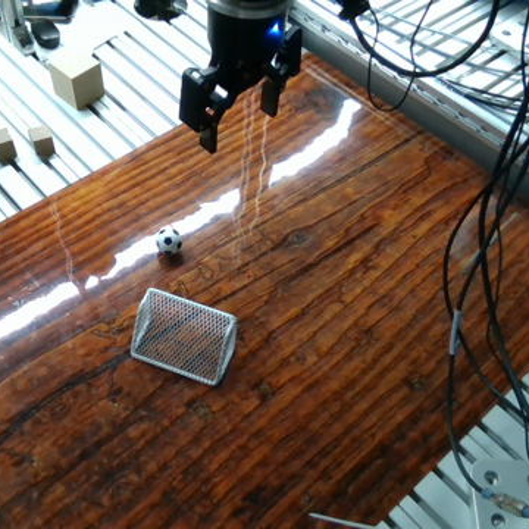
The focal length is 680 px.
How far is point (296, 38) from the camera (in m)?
0.69
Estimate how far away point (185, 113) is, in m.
0.68
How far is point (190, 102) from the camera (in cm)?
65.6
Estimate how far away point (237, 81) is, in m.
0.66
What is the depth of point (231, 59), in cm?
64.4
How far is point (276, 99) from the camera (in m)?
0.74
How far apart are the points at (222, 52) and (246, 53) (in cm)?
2.3
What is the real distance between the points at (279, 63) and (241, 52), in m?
0.12
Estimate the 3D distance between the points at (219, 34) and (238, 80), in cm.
5.2
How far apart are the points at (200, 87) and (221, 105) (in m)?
0.04
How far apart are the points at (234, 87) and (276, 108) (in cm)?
9.8
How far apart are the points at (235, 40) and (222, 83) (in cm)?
5.3
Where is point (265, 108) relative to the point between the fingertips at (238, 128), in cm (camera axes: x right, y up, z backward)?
3.0, 2.6, -1.7
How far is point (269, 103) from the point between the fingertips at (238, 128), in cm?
4.5
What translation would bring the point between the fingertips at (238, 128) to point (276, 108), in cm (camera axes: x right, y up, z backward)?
4.2, 2.4, -0.5
